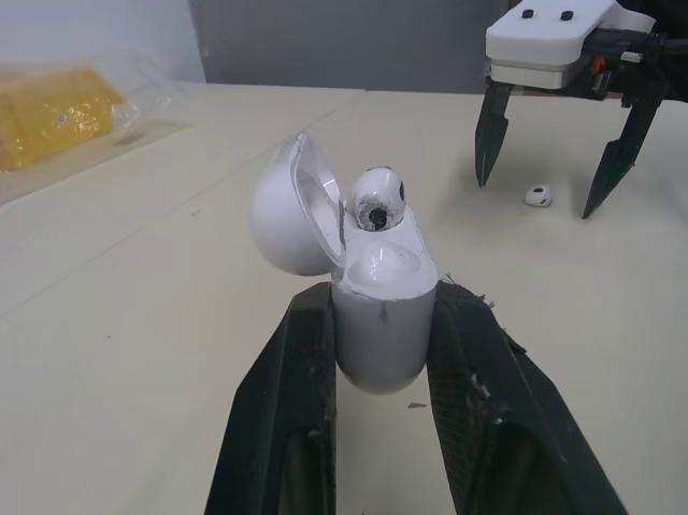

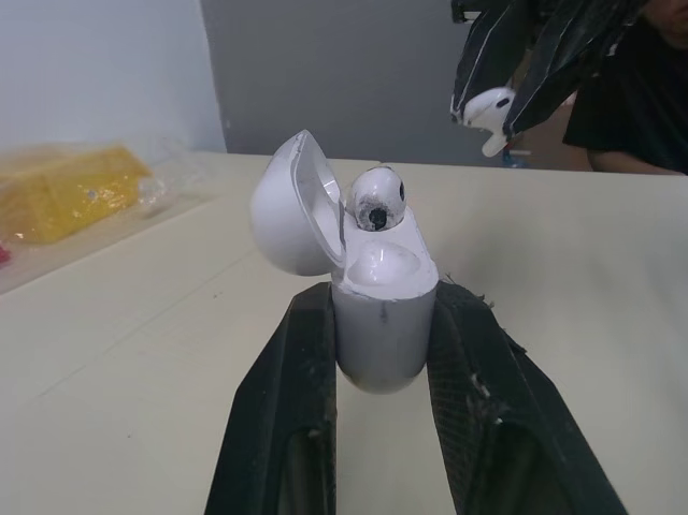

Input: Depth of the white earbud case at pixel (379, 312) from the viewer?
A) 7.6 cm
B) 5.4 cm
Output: A
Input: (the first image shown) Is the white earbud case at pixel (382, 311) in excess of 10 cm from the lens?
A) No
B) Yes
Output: A
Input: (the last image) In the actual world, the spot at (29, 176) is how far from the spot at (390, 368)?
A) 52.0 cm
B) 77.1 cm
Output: A
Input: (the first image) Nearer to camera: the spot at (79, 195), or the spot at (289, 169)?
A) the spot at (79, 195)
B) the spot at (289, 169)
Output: B
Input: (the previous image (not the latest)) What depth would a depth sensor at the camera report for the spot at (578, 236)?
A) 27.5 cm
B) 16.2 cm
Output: A
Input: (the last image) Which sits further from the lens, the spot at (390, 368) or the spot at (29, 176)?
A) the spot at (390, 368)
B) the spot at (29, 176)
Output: B
